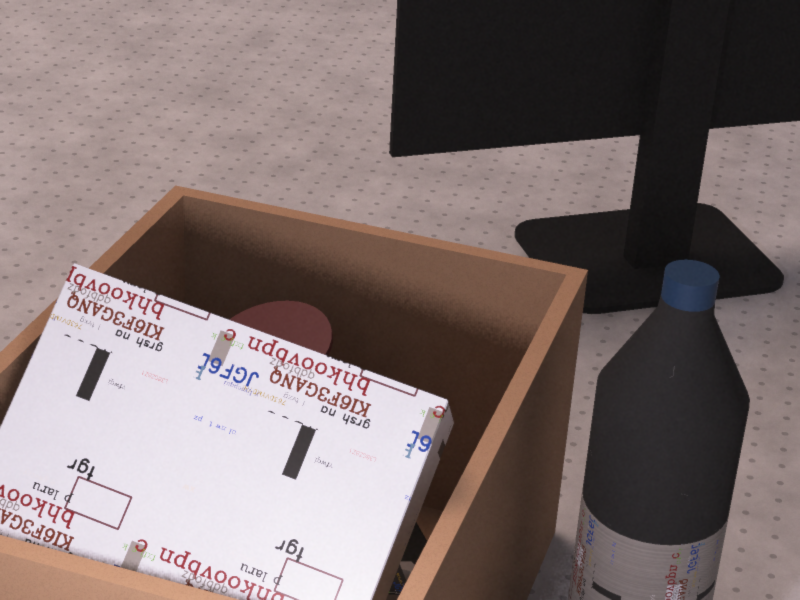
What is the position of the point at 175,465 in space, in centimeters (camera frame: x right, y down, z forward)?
(-11.8, 8.7, 87.6)

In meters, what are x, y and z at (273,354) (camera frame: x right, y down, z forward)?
(-0.068, 0.029, 0.887)

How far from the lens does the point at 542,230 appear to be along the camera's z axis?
1595 mm

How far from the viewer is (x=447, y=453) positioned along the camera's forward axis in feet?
3.924

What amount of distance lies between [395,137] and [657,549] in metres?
0.563

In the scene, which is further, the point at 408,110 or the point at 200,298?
the point at 408,110

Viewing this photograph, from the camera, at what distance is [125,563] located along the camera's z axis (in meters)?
0.865

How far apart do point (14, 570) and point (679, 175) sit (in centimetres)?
84.4

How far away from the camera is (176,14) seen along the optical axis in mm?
2060

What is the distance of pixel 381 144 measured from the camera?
176.6 centimetres

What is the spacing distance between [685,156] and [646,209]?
0.195 ft

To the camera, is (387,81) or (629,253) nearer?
(629,253)

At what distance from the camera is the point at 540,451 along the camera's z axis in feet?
3.502

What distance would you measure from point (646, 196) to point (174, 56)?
2.251 ft

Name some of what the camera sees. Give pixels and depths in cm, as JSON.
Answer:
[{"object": "bottle", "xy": [662, 453], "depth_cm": 92.7}]

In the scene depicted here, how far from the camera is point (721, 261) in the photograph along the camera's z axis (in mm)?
1560

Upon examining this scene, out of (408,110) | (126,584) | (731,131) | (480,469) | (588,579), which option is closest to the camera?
(126,584)

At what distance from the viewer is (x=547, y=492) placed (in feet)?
3.723
